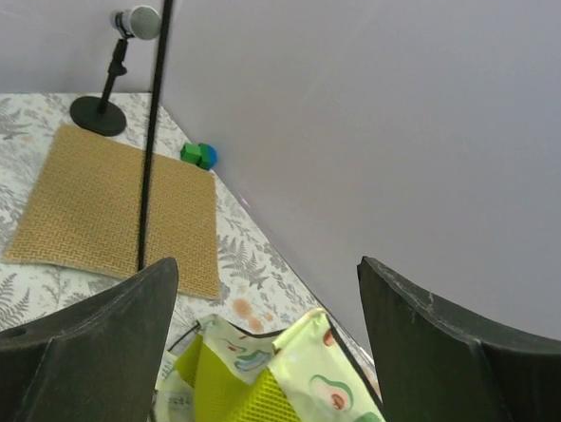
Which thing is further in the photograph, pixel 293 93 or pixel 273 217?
pixel 273 217

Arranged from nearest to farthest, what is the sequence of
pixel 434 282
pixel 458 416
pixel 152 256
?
1. pixel 458 416
2. pixel 152 256
3. pixel 434 282

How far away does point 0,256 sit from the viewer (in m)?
0.517

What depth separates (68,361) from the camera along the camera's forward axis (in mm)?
68

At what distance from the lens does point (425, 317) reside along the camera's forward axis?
0.087m

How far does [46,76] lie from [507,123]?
0.889 meters

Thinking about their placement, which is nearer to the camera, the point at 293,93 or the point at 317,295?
the point at 293,93

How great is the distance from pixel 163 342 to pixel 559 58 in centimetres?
63.7

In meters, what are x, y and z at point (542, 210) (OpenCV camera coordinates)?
(0.403, -0.001, 0.578)

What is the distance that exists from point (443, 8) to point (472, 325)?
643 millimetres

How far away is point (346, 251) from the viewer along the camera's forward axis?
30.87 inches

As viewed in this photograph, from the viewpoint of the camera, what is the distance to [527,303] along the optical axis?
62.0cm

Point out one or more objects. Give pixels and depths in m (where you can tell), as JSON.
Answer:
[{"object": "brown mat", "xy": [109, 208], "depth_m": 0.653}, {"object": "thin black pole", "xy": [148, 157]}, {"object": "pet tent", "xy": [262, 402]}]

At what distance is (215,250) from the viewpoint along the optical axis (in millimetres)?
739

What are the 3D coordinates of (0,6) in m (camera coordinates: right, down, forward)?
(-0.482, -0.352, 0.630)

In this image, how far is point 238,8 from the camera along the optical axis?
780 mm

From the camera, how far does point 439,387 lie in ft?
0.259

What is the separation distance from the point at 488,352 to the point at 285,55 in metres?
0.766
